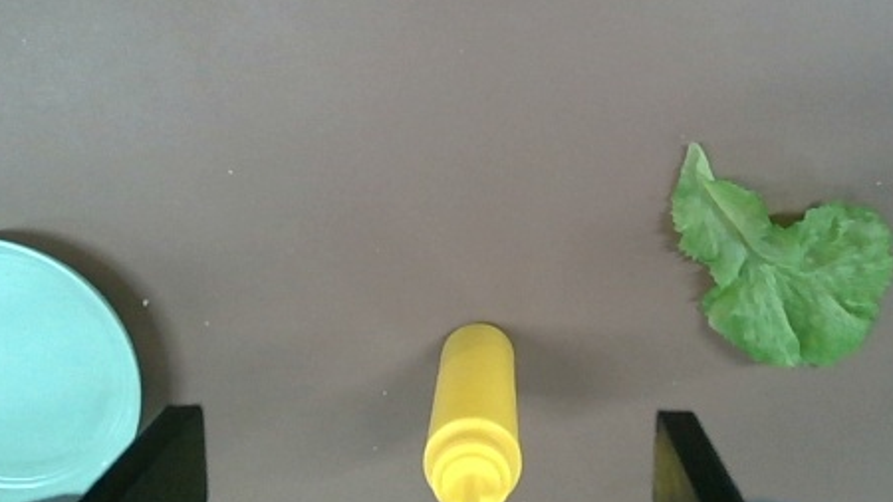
Input: Give the distance from the end effector fingertips to the lettuce leaf. Use millimeters. Leave out the unit.
Output: 387
Input: The yellow squeeze bottle: still ahead of the fingertips after they advance 110 millimetres in the direction they face?
Output: yes
Input: How far must I translate sideways so my jaws align with the yellow squeeze bottle? Use millimeters.
Output: right by 5
